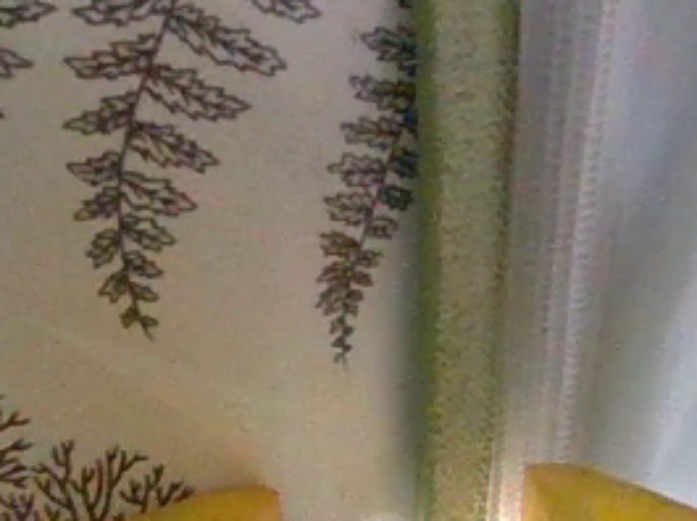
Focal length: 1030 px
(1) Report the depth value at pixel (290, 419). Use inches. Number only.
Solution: 3.6
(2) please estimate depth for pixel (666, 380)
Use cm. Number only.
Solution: 10.2
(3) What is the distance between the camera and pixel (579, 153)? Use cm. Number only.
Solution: 8.6
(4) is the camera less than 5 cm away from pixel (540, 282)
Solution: no
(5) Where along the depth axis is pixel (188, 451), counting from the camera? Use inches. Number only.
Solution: 3.5
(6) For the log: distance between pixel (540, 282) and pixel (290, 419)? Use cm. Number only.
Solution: 2.5
